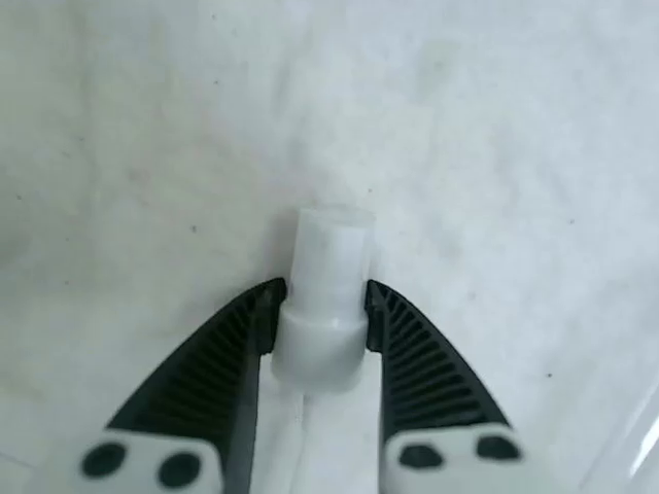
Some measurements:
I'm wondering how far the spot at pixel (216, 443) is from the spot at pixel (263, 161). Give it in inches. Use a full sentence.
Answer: The Euclidean distance from the spot at pixel (263, 161) to the spot at pixel (216, 443) measures 3.2 inches.
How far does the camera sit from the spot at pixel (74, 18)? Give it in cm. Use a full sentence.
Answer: Relative to the camera, the spot at pixel (74, 18) sits at a depth of 12.2 centimeters.
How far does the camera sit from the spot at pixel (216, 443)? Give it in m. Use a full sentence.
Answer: The estimated depth of the spot at pixel (216, 443) from the camera is 0.082 meters.
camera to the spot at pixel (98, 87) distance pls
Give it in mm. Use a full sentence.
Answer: The spot at pixel (98, 87) lies at roughly 129 millimeters from the camera.
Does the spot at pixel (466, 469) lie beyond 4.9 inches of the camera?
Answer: no
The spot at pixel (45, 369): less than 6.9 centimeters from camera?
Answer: no
